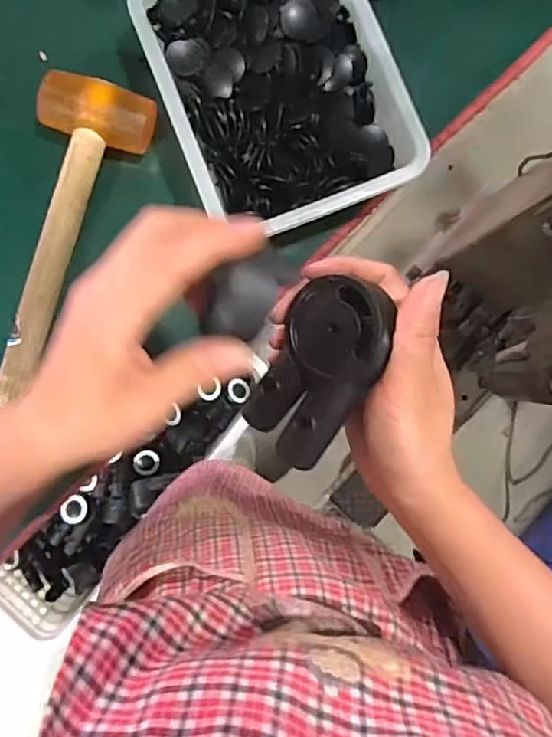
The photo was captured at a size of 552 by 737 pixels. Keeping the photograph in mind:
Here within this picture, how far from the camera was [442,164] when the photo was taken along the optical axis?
128.0 centimetres

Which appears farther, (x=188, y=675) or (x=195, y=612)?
(x=195, y=612)

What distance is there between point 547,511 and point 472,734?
4.059ft

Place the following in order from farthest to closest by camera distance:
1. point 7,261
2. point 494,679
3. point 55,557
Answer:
point 55,557 → point 7,261 → point 494,679

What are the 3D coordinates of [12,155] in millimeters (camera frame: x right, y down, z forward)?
(-239, -193, 505)

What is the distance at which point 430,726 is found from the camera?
25.8 cm

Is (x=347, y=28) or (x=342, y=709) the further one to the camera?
(x=347, y=28)

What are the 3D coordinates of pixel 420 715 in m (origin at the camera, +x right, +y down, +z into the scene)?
(0.059, 0.144, 0.265)

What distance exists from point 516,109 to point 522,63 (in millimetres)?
1068

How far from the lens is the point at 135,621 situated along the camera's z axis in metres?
0.29

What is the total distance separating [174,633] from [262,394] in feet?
0.42

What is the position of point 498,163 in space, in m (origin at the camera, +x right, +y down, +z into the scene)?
(0.569, -0.533, 1.547)

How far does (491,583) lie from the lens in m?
0.33

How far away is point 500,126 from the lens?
1515mm

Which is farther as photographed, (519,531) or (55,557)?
(519,531)

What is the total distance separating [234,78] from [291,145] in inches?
2.79

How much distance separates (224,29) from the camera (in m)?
0.46

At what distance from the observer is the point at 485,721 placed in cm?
27.2

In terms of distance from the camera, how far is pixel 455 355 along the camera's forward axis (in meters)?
1.27

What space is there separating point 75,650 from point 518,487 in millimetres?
1297

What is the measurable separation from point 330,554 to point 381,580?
0.04m

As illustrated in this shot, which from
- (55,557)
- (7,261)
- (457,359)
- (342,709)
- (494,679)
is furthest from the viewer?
(457,359)

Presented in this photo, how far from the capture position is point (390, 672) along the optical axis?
0.943 ft
